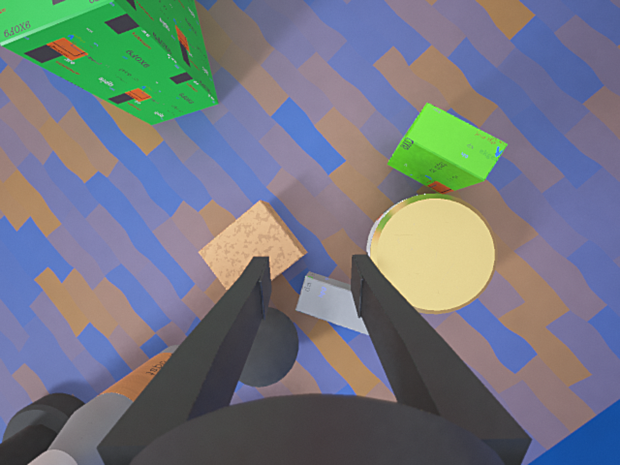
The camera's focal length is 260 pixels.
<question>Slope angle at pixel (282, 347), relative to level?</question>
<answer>51°.</answer>
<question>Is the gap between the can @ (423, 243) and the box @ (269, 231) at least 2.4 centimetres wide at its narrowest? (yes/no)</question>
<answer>Yes.</answer>
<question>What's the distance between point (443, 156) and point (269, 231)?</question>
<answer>12.7 centimetres.</answer>
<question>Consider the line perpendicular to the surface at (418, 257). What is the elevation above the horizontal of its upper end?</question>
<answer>90°.</answer>
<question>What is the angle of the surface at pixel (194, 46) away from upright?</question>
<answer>0°.</answer>
